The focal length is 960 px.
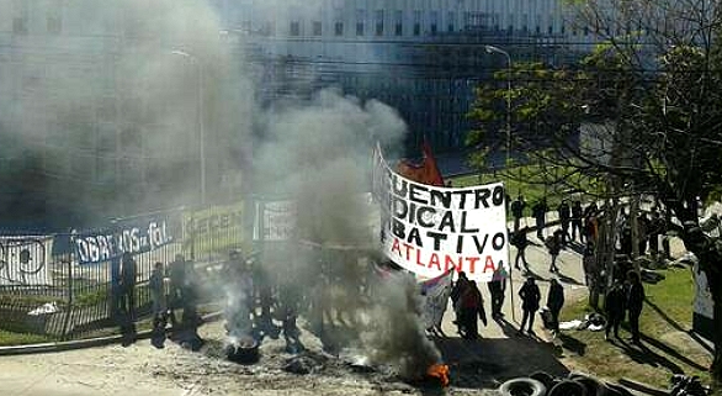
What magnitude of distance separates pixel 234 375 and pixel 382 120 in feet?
86.6

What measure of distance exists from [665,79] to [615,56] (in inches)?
161

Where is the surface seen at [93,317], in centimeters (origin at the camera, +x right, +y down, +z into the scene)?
(-411, 183, 1458)

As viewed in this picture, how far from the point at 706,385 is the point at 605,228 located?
466cm

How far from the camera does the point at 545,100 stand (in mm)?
14723

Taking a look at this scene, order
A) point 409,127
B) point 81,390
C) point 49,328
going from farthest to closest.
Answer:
1. point 409,127
2. point 49,328
3. point 81,390

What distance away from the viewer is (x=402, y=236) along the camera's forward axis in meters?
12.9

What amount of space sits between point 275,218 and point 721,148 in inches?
322

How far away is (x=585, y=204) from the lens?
24.0m

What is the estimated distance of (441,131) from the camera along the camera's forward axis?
43811 millimetres

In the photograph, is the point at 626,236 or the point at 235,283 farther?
the point at 626,236

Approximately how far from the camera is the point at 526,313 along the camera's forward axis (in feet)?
46.6

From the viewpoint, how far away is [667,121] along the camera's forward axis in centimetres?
1148

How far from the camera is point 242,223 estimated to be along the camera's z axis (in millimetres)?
17736

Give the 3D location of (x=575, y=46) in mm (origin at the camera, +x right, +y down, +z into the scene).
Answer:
(10655, -7514, 47621)

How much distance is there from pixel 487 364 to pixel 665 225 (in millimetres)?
2935

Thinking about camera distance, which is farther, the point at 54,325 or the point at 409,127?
the point at 409,127

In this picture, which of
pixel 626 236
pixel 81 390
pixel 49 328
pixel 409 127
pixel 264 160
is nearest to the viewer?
pixel 81 390

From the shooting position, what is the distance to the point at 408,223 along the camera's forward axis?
1284 centimetres

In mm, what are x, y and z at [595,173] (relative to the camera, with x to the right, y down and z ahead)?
(2946, -310, 12071)

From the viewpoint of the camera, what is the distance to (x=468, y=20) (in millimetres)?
45772

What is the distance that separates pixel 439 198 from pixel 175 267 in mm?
4705

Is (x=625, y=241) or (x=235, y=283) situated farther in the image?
(x=625, y=241)
